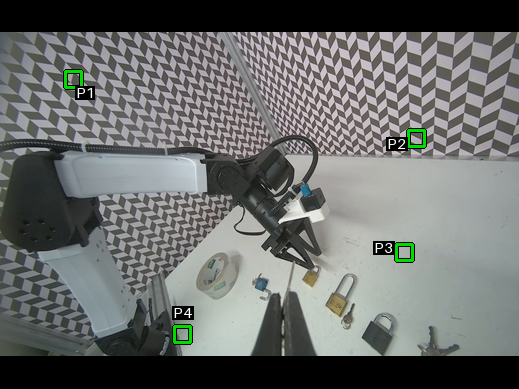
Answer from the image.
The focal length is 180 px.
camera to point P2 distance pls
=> ~47.5 centimeters
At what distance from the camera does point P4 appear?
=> ~45.3 centimeters
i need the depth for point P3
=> ~33.4 centimeters
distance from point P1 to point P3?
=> ~87.6 centimeters
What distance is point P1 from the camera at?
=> ~47.6 centimeters
